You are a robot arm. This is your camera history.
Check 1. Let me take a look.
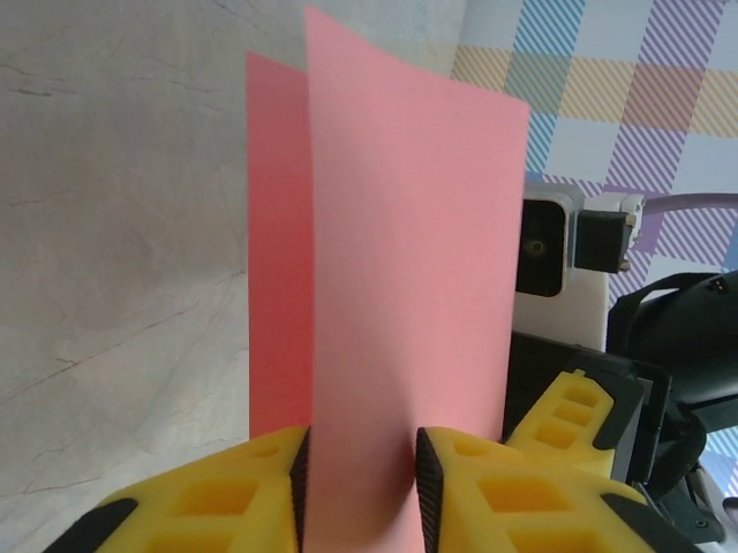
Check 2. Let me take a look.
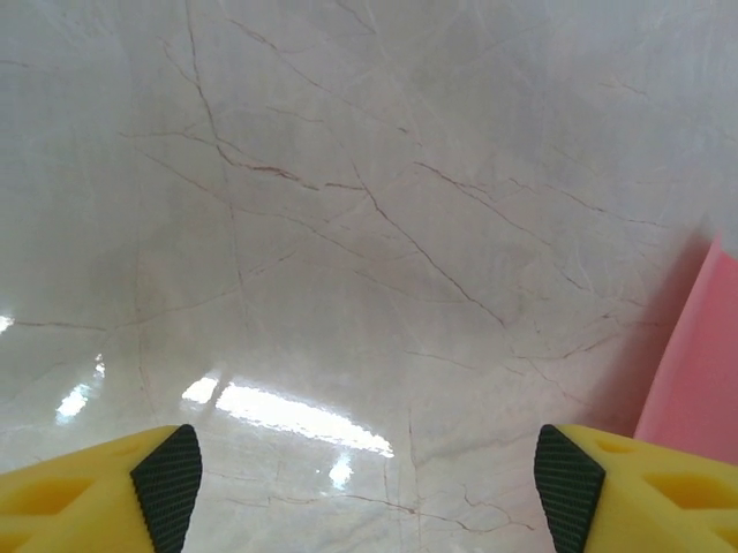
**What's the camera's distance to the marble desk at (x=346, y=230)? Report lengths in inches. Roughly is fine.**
Around 5 inches.

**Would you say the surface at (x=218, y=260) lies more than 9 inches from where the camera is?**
No.

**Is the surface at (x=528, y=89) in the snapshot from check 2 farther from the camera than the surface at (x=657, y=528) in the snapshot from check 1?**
Yes.

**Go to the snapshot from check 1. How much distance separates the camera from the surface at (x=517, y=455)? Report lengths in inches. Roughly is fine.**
Around 3 inches.

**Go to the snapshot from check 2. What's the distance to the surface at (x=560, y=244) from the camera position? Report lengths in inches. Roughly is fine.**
Around 5 inches.

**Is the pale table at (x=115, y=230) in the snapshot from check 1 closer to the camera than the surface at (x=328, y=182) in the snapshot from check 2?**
No.

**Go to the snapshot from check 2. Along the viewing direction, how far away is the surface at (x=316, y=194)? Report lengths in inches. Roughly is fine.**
Around 4 inches.

